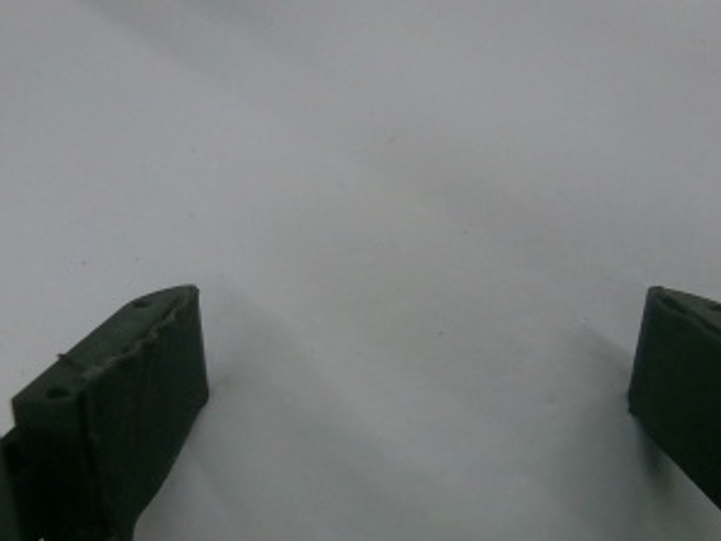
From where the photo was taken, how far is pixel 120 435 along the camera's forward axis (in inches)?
2.56

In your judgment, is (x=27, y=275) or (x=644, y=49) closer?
(x=27, y=275)

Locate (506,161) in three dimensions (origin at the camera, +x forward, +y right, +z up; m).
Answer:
(0.131, 0.036, 0.027)

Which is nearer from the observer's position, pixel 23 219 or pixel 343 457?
pixel 343 457

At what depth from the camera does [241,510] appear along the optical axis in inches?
3.75

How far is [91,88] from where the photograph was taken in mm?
146

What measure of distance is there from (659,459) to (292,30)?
0.14 meters

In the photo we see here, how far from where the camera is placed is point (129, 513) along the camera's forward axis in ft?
0.22

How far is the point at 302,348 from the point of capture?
0.11 m

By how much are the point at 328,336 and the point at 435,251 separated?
0.102ft

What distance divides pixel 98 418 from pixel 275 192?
7.7 cm

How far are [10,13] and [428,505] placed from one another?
18.1 cm

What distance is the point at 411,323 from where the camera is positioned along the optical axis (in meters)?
0.11

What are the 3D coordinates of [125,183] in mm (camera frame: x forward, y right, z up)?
(130, -58, 21)

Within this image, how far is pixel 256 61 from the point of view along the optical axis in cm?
15.0

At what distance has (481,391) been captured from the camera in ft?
0.34

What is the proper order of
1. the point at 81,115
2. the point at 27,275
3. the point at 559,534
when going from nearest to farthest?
the point at 559,534, the point at 27,275, the point at 81,115

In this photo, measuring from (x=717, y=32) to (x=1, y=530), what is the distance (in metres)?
0.20

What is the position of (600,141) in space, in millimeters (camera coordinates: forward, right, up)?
(133, 61, 33)

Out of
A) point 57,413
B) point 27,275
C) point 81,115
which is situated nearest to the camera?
point 57,413

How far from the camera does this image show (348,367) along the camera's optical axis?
0.353 ft

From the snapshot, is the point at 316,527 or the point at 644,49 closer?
the point at 316,527

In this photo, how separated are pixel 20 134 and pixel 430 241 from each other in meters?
0.11
